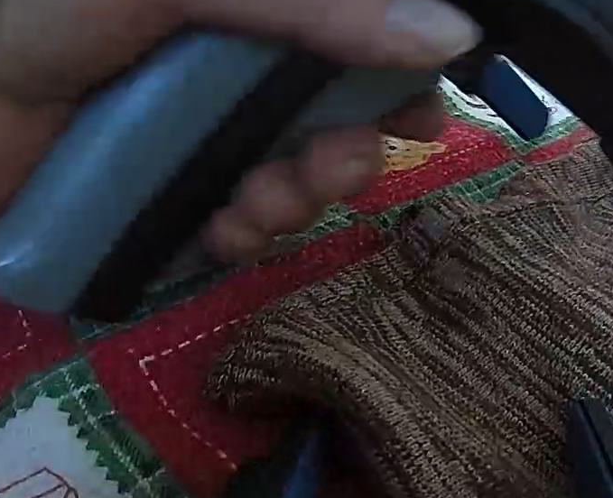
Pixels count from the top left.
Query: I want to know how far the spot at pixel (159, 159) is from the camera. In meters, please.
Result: 0.089 m
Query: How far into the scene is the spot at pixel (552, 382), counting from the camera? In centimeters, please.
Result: 11.4 cm
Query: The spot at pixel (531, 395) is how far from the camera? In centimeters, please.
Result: 11.3 cm
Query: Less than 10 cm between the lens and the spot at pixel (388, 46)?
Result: yes
